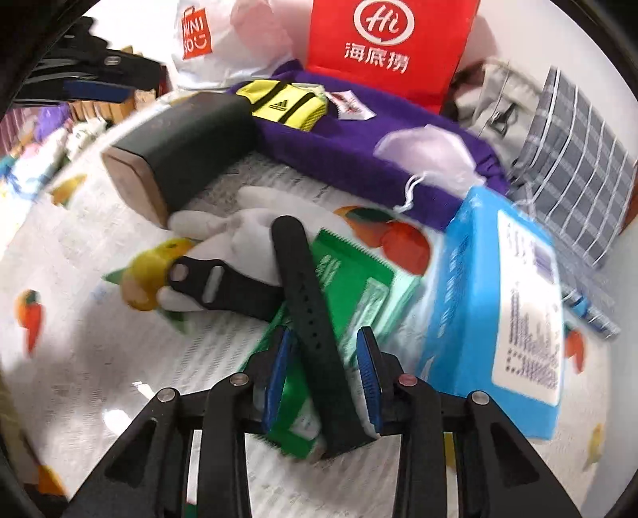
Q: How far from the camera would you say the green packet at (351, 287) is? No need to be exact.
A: 0.14 m
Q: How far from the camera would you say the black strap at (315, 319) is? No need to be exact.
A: 0.12 m
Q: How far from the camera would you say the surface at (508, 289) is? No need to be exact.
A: 0.10 m
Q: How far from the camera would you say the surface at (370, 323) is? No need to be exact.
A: 0.13 m
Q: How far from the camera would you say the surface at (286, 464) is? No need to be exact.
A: 0.10 m
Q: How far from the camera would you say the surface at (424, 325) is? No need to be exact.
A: 0.15 m
